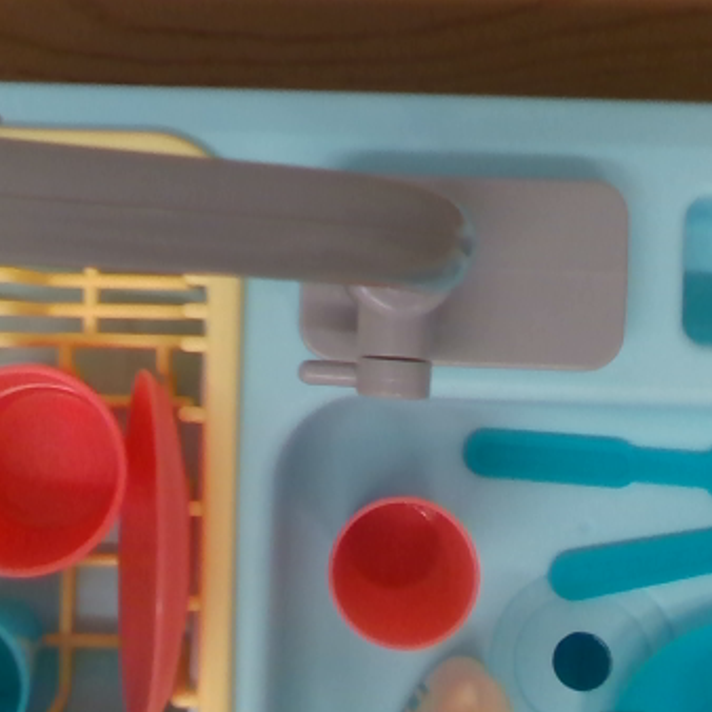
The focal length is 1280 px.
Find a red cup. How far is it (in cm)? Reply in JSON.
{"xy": [22, 466], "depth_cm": 39.6}
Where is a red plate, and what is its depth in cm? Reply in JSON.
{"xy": [152, 681], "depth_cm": 31.1}
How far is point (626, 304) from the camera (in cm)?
33.7
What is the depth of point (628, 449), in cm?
40.0
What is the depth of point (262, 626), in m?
0.34
